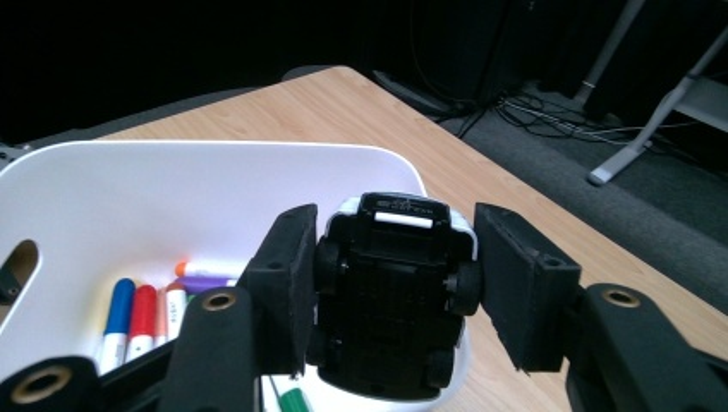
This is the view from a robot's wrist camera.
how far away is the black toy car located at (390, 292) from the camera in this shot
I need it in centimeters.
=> 9.3 centimeters.
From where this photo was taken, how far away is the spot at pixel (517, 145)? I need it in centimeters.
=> 172.7 centimeters.
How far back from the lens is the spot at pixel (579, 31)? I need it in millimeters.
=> 1860 millimeters.
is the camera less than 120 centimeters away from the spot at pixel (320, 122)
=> Yes.
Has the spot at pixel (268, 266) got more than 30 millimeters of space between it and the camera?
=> Yes.
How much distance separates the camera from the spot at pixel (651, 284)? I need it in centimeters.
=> 40.2 centimeters.
